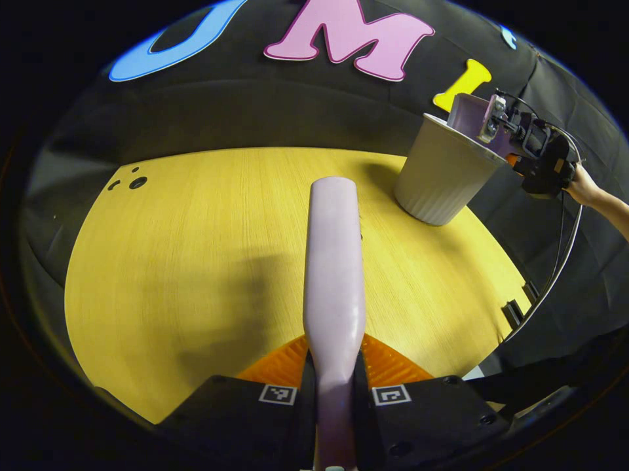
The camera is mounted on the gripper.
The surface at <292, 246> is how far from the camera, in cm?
Somewhere near 36.4 cm.

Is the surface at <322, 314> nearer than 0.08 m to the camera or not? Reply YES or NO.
NO.

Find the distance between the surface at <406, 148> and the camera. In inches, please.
Looks like 29.8 in.

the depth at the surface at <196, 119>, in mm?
426 mm.

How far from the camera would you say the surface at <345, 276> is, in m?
Roughly 0.116 m.

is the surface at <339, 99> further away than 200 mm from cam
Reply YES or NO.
YES.

